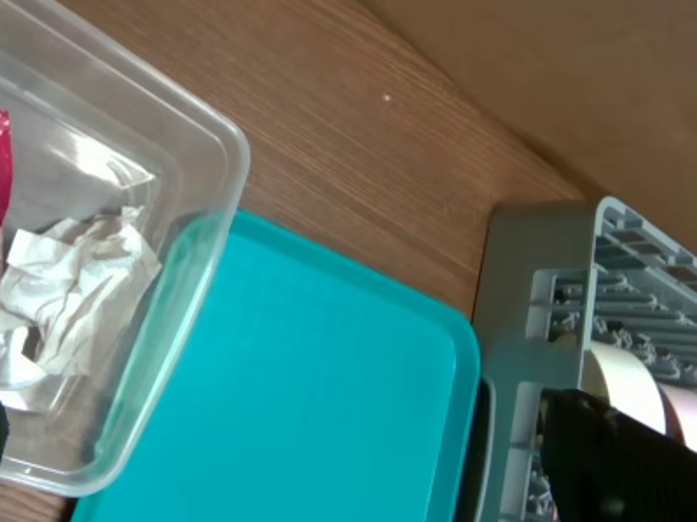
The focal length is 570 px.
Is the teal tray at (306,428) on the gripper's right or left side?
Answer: Right.
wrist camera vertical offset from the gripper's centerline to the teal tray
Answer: Down 252 mm.
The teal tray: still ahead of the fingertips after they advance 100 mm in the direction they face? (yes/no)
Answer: Yes.
